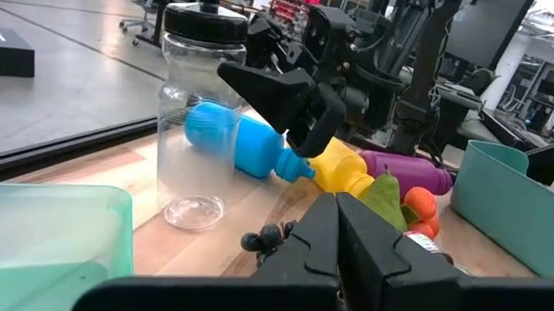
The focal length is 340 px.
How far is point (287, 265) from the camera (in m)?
0.062
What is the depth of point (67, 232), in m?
0.265
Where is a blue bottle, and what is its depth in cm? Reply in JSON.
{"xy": [262, 153], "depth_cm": 46.3}
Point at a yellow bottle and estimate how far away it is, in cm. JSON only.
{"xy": [340, 167], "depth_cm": 46.9}
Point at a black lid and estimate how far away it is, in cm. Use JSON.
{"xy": [199, 21], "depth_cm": 26.8}
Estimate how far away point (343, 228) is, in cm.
8.6
